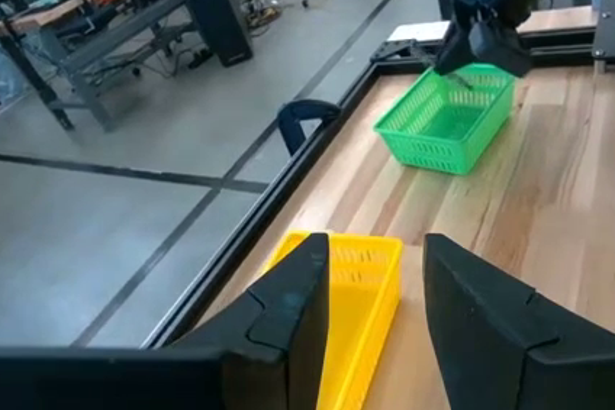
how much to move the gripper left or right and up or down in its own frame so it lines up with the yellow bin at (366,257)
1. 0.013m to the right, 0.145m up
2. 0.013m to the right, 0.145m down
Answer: 2. 0.013m to the right, 0.145m down
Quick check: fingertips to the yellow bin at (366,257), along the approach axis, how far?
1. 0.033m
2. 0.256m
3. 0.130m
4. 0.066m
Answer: 2. 0.256m
